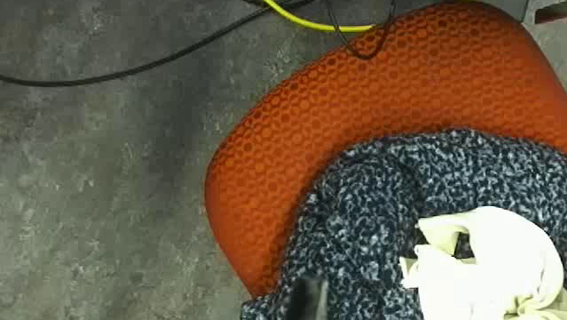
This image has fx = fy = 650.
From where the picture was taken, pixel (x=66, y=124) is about 127.9 centimeters away.
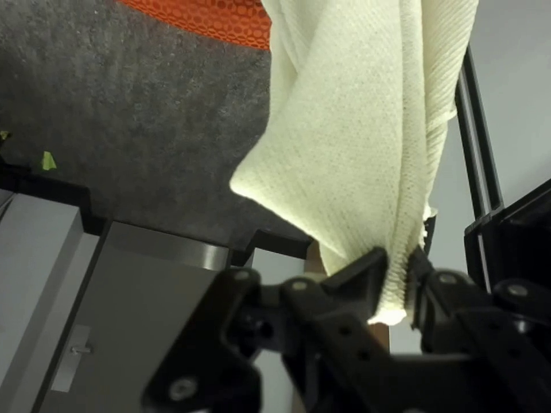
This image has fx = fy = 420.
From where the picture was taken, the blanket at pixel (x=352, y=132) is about 17.8 centimeters away.
